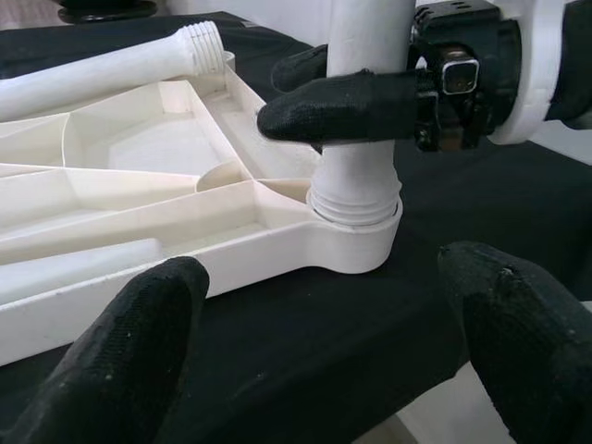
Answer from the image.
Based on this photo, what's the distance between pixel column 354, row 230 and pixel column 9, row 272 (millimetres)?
171 millimetres
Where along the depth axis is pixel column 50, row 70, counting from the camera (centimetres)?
34.5 centimetres
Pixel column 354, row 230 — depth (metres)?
0.201 metres
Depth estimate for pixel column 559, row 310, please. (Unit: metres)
0.064 metres
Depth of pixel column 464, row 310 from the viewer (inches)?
3.3 inches
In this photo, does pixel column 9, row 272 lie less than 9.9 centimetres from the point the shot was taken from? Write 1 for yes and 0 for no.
0
